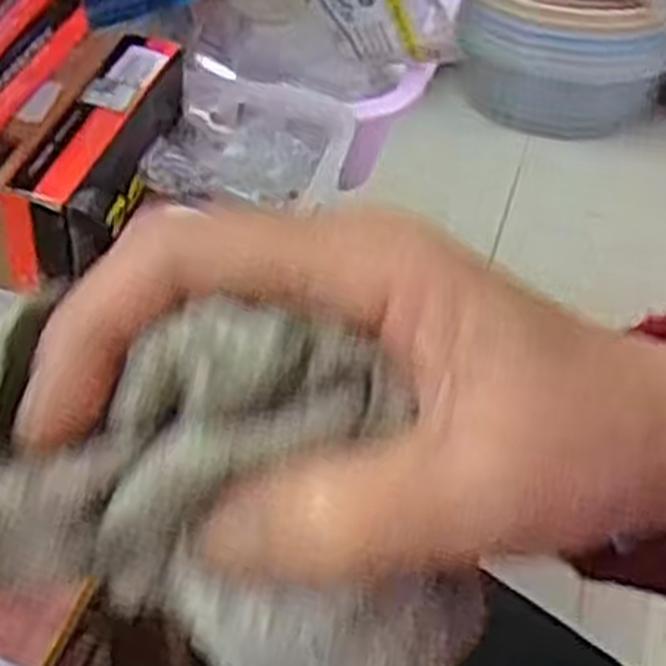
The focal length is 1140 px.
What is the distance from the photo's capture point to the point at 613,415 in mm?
217

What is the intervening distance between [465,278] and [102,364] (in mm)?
70

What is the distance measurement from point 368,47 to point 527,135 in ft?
3.102

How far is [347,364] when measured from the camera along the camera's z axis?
7.78 inches

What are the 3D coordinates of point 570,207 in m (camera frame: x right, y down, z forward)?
(0.317, -0.168, 1.524)

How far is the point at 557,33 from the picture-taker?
4.491 ft

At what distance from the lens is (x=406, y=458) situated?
7.73 inches

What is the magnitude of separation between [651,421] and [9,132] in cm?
36.5

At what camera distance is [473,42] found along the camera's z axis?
4.527 ft

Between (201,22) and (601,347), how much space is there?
40.9cm

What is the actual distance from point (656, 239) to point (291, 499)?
1.446 metres

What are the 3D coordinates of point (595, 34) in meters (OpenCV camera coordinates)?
(0.318, -0.361, 1.368)

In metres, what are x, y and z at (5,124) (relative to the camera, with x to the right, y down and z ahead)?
(-0.147, -0.093, 0.503)

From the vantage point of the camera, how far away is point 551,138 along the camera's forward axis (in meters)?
1.514

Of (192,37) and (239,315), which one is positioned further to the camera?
(192,37)

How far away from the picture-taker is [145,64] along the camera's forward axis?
1.782 feet

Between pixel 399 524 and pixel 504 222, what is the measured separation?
53.75 inches

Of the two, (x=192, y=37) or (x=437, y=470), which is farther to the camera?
(x=192, y=37)

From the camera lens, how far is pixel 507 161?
154.3cm

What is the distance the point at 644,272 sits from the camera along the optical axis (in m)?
1.578

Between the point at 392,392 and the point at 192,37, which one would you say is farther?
the point at 192,37
